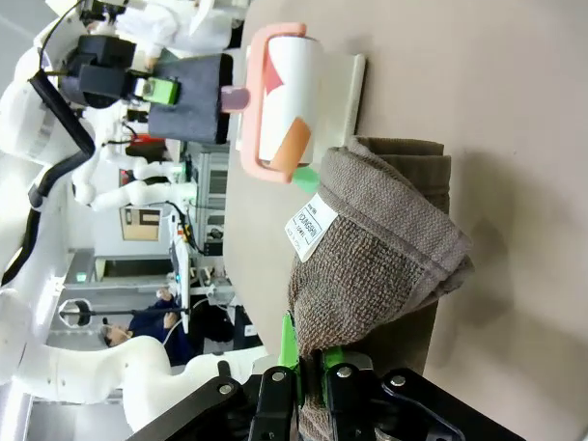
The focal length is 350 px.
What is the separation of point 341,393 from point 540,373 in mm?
139

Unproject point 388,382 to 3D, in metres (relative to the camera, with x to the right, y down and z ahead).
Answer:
(0.027, 0.046, 0.091)

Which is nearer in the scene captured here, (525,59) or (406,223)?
(406,223)

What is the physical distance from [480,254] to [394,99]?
140 mm

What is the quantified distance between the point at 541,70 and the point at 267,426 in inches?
8.06

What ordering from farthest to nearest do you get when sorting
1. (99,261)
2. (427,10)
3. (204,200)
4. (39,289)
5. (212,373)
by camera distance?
(99,261) > (39,289) > (204,200) > (212,373) > (427,10)

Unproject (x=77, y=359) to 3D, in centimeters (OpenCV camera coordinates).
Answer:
(-41.2, 26.1, 54.5)

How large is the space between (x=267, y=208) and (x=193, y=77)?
25.4 centimetres

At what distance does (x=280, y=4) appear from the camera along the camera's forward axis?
481 millimetres

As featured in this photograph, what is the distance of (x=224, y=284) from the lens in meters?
2.261

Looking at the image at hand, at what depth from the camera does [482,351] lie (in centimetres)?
18.5

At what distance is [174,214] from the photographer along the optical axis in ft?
8.721

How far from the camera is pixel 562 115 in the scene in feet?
0.450

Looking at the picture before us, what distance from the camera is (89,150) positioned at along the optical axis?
386 millimetres

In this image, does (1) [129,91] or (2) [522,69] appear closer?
(2) [522,69]

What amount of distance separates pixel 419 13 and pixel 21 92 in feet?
1.363

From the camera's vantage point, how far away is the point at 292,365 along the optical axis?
0.113m

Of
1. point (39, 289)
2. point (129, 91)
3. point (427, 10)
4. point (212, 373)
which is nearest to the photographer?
point (427, 10)

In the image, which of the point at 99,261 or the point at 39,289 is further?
the point at 99,261

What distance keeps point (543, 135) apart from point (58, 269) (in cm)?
553.3

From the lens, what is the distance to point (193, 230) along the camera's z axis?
210.6 cm

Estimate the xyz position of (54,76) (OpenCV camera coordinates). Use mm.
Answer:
(-280, -170, 321)

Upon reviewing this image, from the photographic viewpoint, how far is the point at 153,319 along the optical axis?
7.967ft
